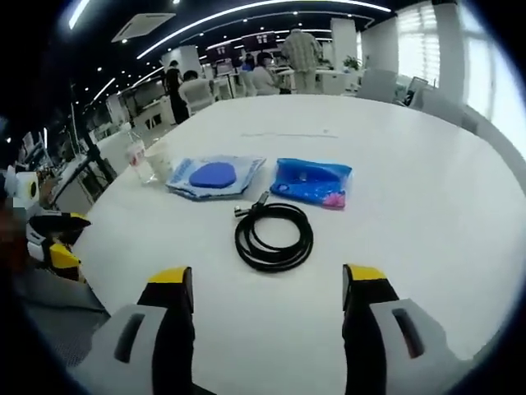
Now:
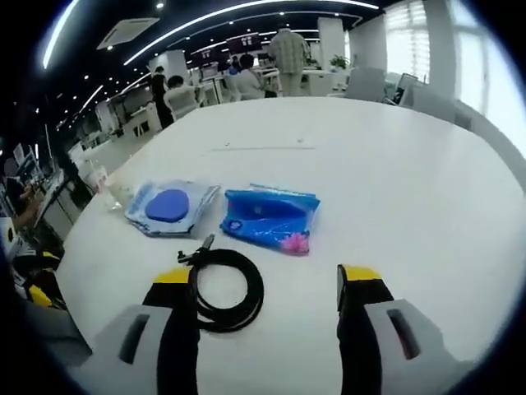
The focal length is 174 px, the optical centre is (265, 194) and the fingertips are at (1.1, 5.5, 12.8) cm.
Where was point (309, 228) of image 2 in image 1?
[344, 188]
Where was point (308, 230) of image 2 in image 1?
[344, 190]
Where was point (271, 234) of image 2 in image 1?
[314, 193]
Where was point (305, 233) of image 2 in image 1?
[341, 192]
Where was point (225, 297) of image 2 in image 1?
[281, 240]
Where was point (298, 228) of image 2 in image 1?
[336, 189]
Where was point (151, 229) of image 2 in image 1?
[198, 194]
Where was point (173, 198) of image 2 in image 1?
[219, 169]
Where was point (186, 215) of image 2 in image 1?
[236, 181]
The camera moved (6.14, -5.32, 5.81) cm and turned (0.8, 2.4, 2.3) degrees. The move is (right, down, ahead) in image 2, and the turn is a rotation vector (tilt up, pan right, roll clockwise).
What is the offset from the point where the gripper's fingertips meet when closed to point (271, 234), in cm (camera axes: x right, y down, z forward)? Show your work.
Match in image 1: (314, 193)
Lens distortion: small
Without the rotation = (314, 193) rotated by (-0.8, -2.4, -2.3) degrees = (306, 194)
Parallax in y = 194 - 234 = -40 px
Pixels from centre = 194 - 194 = 0 px
Depth = (focal length * move down - pixels from centre * move ahead) / parallax = (174 * (-5.32) - 0 * 5.81) / (-40) = (-925.68 - 0) / (-40) = -925.68 / (-40) = 23.1 cm
Right of the camera = (x - centre x) * depth / focal length = (271 - 265) * 23.1 / 174 = 0.8 cm
Down from the camera = (y - centre y) * depth / focal length = (234 - 194) * 23.1 / 174 = 5.3 cm
Offset = (right, down, depth) - fingertips = (0.8, 5.3, 23.1) - (1.1, 5.5, 12.8) = (-0.3, -0.2, 10.3) cm
Between the fingers? no
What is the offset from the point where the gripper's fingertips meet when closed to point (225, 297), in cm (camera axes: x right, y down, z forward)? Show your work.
Match in image 1: (281, 240)
Lens distortion: too large to triangulate
Depth by eye ≈ 17.5 cm
Right of the camera ≈ -4.7 cm
Down from the camera ≈ 12.1 cm
Offset = (right, down, depth) - fingertips = (-4.7, 12.1, 17.5) - (1.1, 5.5, 12.8) = (-5.8, 6.6, 4.7) cm
Between the fingers? no
